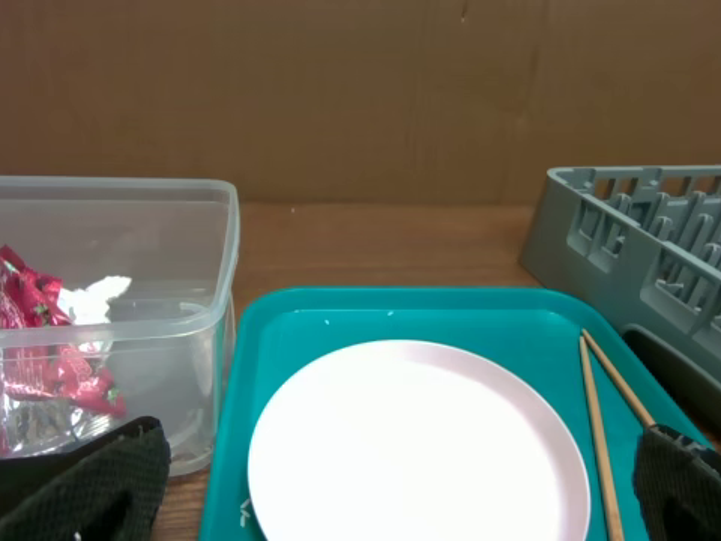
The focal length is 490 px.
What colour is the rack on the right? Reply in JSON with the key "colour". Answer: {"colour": "grey"}
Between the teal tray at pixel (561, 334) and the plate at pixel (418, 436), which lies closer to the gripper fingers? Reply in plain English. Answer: The plate sits closer.
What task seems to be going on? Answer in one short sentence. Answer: The robot seems to be clearing or setting up tableware on a table.
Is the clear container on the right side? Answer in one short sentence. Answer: No, the clear container is on the left side.
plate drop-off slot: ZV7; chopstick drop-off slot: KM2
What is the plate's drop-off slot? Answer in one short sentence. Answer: The plate's drop-off slot is ZV7.
